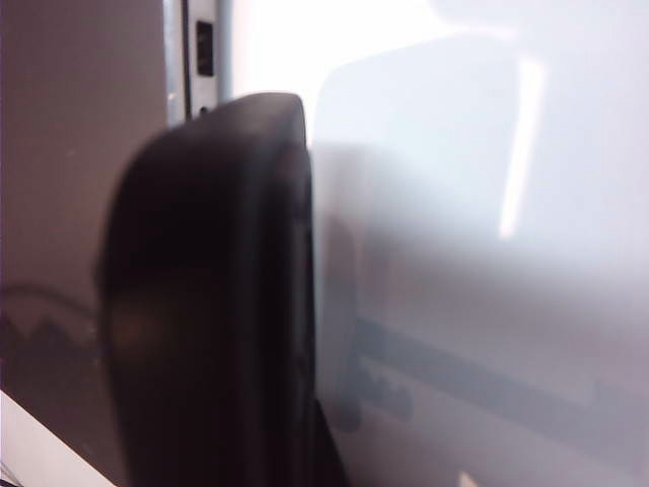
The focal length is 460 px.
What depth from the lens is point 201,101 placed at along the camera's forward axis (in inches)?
4.91

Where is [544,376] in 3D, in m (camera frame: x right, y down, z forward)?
(0.047, 0.030, 0.102)

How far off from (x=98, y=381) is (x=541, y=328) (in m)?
0.16

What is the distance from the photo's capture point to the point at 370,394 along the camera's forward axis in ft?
0.43

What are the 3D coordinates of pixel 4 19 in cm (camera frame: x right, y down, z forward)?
(-11.6, -7.9, 16.2)

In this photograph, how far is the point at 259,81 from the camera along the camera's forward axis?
13.1 cm

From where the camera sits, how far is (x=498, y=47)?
9.5cm

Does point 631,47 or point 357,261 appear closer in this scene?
point 631,47

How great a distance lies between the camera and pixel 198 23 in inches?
4.64

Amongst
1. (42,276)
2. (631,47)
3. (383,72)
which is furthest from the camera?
(42,276)

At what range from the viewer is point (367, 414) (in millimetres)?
133

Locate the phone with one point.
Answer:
[204, 305]

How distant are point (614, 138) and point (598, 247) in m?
0.02

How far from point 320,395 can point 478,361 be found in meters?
0.05

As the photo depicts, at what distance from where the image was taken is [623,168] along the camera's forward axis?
8.6cm

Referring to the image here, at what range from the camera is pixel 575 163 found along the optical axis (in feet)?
0.30

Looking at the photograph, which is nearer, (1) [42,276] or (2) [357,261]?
(2) [357,261]
